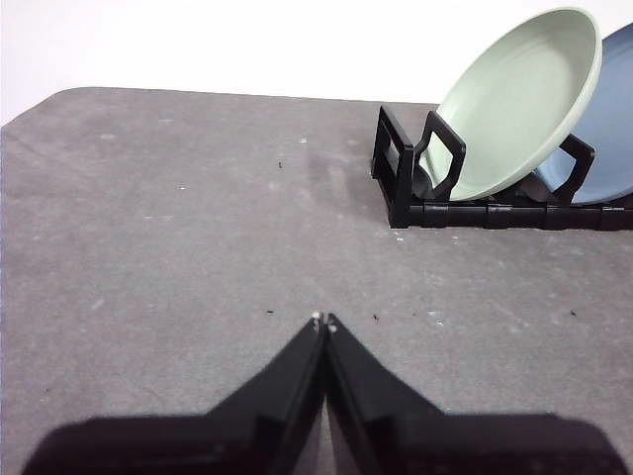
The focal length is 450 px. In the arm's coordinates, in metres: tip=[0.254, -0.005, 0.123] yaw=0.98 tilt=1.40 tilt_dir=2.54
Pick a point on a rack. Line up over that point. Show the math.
Rack: at (526, 205)
Going straight down, the gripper lands: below the image
Error right in the image ≈ 0.197 m
Error up in the image ≈ 0.280 m
Image right, in the arm's axes = (cos(yaw), sin(yaw)) = (cos(0.98), sin(0.98)) = (0.557, 0.830)
Image up, in the arm's axes = (-sin(yaw), cos(yaw)) = (-0.830, 0.557)
Move = error right × image right + error up × image up = 0.197 × (0.557, 0.830) + 0.280 × (-0.830, 0.557) = (-0.123, 0.319) m
Target = tip + move = (0.254, -0.005) + (-0.123, 0.319) = (0.131, 0.314) m
Length of the move = √((-0.123)² + 0.319²) = 0.342 m
Already lined up (within 0.02 m)? 0.342 ≥ 0.02, so no
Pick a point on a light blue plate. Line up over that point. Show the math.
Light blue plate: at (605, 126)
Going straight down, the gripper lands: below the image
Error right in the image ≈ 0.281 m
Error up in the image ≈ 0.339 m
Image right, in the arm's axes = (cos(yaw), sin(yaw)) = (cos(0.98), sin(0.98)) = (0.557, 0.830)
Image up, in the arm's axes = (-sin(yaw), cos(yaw)) = (-0.830, 0.557)
Move = error right × image right + error up × image up = 0.281 × (0.557, 0.830) + 0.339 × (-0.830, 0.557) = (-0.125, 0.422) m
Target = tip + move = (0.254, -0.005) + (-0.125, 0.422) = (0.129, 0.417) m
Length of the move = √((-0.125)² + 0.422²) = 0.440 m
Already lined up (within 0.02 m)? 0.440 ≥ 0.02, so no
